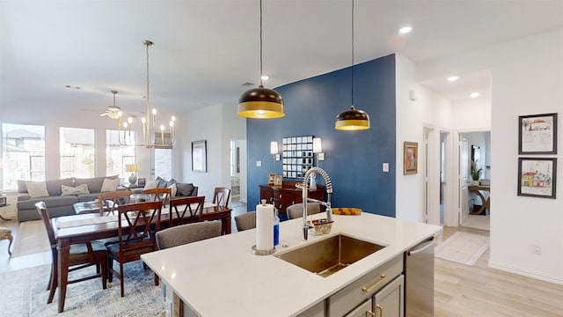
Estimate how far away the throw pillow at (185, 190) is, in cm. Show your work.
Opposite edges: (176, 187), (194, 187)
Actual span ≈ 40.0 cm
Span in pixels = 194 - 176 = 18 px
Focal length ≈ 270 px
Distance from the camera = focal length × actual span / span in pixels = 270 × 40.0 / 18 = 600.0 cm
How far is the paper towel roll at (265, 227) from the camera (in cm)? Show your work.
Opposite edges: (264, 203), (264, 251)
Actual span ≈ 28.9 cm
Span in pixels = 251 - 203 = 48 px
Distance from the camera = focal length × actual span / span in pixels = 270 × 28.9 / 48 = 162.6 cm
